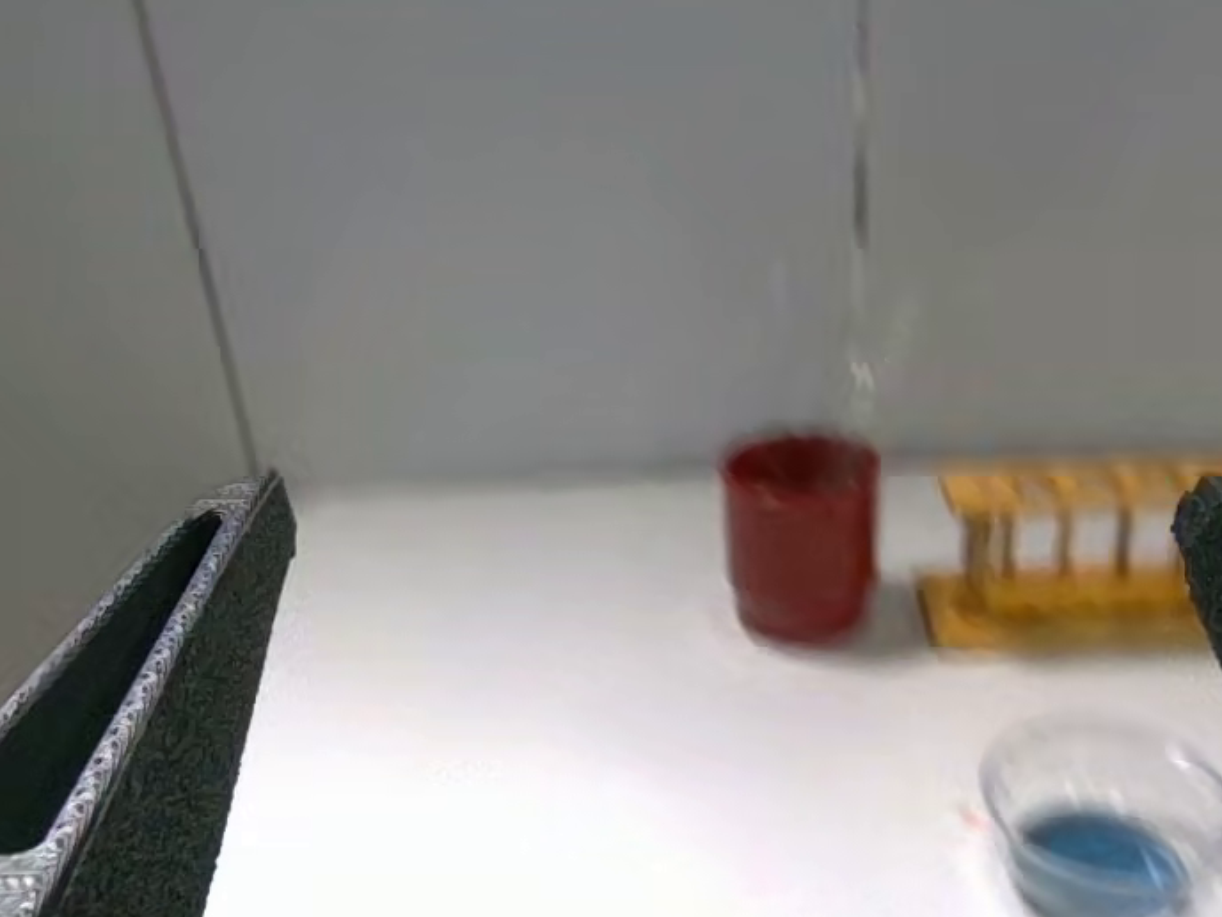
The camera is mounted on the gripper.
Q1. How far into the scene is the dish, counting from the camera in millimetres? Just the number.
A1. 467

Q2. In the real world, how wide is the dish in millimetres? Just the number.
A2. 97

